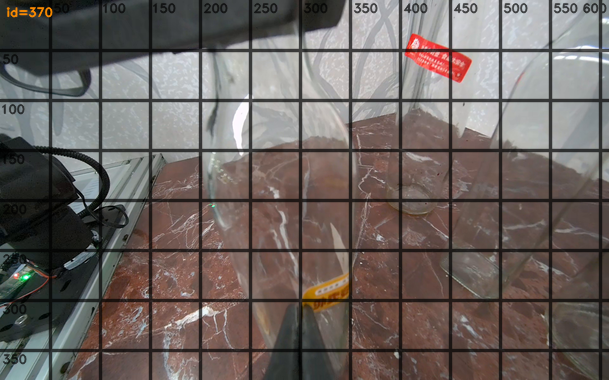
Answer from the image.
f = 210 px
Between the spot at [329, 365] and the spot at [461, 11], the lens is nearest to the spot at [329, 365].
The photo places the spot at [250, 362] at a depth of 189 millimeters.
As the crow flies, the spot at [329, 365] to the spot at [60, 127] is 715 millimeters.
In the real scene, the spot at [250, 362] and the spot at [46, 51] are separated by 222 millimeters, point to point.
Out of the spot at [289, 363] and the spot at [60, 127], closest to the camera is the spot at [289, 363].
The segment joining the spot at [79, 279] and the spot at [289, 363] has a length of 343 millimeters.
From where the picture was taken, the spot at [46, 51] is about 51 millimeters away.
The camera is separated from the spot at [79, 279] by 266 millimeters.
